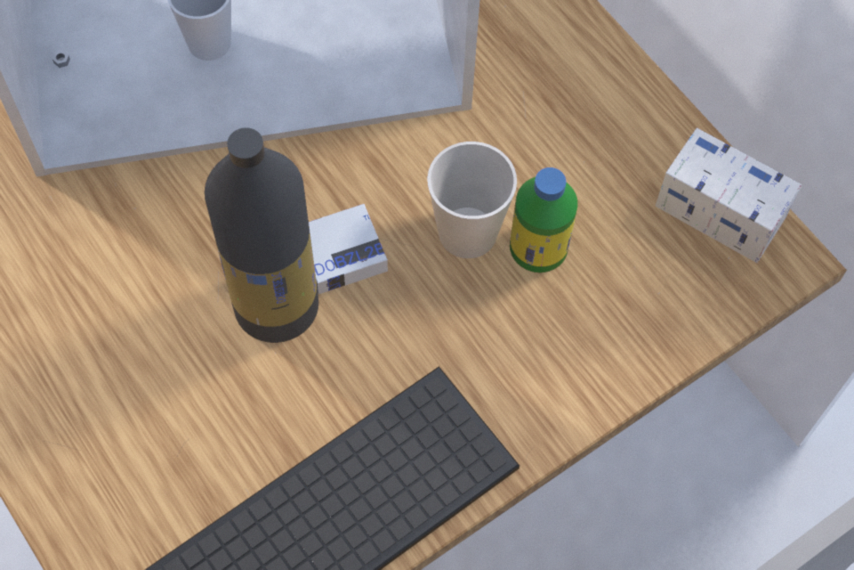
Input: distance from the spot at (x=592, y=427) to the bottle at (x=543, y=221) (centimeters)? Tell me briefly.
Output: About 21 cm apart.
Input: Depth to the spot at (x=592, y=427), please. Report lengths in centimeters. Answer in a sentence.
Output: It's 139 cm away.
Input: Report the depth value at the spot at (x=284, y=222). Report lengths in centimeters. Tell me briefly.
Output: 122 cm from the camera.
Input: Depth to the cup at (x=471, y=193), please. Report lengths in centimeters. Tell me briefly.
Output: Depth: 148 cm.
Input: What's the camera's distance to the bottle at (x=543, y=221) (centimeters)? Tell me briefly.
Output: 138 cm or so.
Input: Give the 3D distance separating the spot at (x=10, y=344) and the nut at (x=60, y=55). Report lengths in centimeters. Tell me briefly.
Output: About 34 cm apart.
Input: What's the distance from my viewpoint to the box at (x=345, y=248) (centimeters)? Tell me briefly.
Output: Approximately 145 cm.
